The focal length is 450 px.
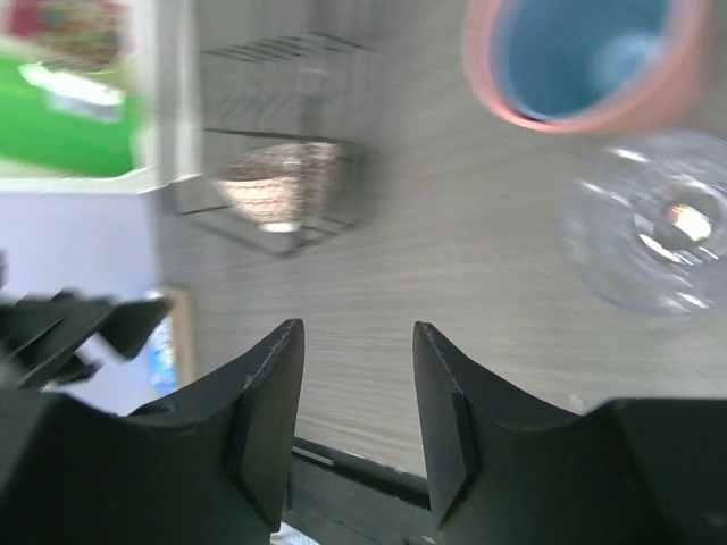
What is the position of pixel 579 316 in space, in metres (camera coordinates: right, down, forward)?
(0.152, 0.031, 0.313)

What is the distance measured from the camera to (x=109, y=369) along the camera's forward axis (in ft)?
2.663

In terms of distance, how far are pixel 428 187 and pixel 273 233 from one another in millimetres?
246

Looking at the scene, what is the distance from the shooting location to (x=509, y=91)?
205 millimetres

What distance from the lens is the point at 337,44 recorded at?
1.477 feet

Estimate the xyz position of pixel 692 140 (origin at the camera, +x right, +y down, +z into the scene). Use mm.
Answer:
(191, -77, 257)

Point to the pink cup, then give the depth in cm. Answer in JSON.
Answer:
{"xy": [585, 58], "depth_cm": 26.6}

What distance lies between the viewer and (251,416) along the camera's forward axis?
0.072 metres

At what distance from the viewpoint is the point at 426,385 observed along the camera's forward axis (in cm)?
10.5

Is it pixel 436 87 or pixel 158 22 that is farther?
pixel 158 22

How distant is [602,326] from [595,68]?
168 millimetres

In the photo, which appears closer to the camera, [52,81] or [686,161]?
[686,161]

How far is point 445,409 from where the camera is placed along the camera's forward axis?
78 mm

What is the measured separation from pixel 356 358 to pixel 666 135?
1.106 ft

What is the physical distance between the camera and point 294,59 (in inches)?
19.68

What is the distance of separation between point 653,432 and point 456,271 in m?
0.354

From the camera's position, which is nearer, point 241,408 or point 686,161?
point 241,408

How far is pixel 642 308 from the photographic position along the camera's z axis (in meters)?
0.285
